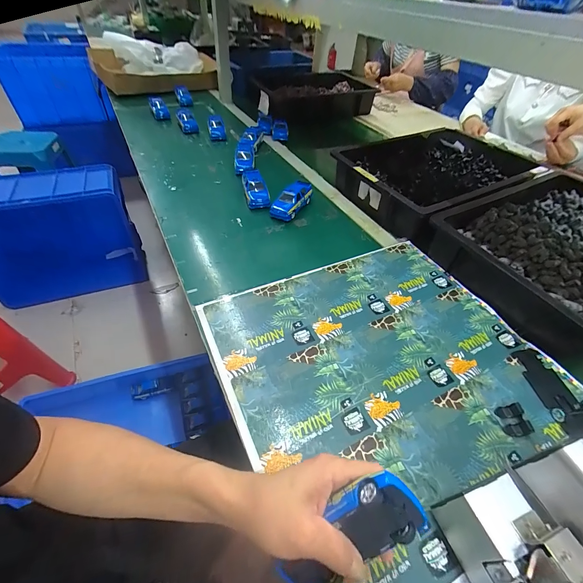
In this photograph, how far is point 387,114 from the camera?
50.15 inches

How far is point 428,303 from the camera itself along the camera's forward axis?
0.526 meters

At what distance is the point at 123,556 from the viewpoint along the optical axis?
37.6 cm

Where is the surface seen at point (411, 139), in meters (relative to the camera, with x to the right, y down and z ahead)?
(0.339, -0.427, 0.851)

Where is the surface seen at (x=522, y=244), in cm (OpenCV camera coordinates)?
(42.4, -8.6, 55.4)

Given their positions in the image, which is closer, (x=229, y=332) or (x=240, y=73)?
(x=229, y=332)

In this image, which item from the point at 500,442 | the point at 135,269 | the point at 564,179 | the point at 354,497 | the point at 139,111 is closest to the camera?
the point at 354,497

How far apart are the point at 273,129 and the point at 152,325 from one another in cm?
101.6

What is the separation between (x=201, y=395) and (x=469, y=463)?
0.841 metres

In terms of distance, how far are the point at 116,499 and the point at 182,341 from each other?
1.113m

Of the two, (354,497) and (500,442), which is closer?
(354,497)

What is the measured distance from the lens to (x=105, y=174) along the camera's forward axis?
143.5 centimetres

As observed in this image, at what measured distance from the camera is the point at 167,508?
0.285 m

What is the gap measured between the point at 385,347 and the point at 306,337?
12.2 centimetres

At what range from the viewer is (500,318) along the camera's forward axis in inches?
20.01

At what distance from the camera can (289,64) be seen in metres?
1.536

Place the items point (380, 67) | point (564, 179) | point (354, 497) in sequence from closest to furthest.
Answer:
point (354, 497), point (564, 179), point (380, 67)

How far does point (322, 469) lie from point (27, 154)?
7.280 feet

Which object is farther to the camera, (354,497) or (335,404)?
(335,404)

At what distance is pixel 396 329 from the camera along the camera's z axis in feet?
1.591

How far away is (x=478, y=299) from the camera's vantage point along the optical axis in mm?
535

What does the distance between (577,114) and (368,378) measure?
997 millimetres

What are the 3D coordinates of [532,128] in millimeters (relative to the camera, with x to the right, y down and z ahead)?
(907, -613, 1133)
